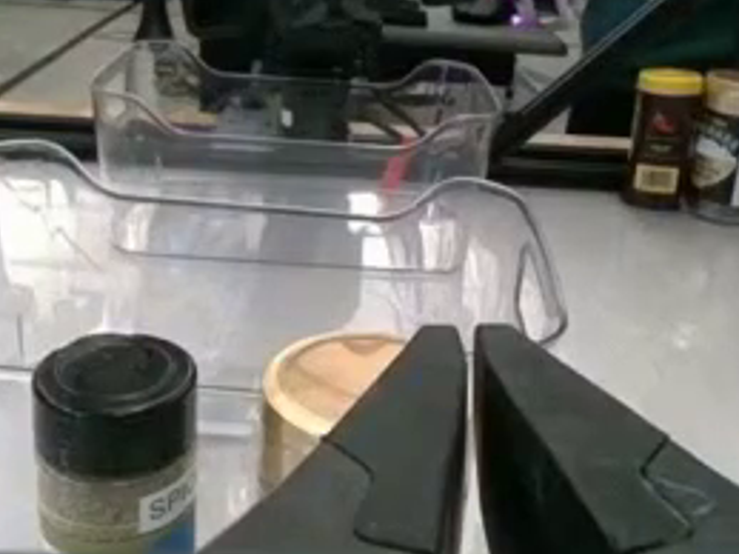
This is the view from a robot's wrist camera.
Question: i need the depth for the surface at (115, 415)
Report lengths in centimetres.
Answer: 24.2

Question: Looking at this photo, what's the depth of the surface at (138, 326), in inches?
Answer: 19.5

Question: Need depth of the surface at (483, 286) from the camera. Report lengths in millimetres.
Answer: 561

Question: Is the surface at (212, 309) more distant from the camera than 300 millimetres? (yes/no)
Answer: yes

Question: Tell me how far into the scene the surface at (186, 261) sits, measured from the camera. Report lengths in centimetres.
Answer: 57.2

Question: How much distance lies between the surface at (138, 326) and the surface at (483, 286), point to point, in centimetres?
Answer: 20.3

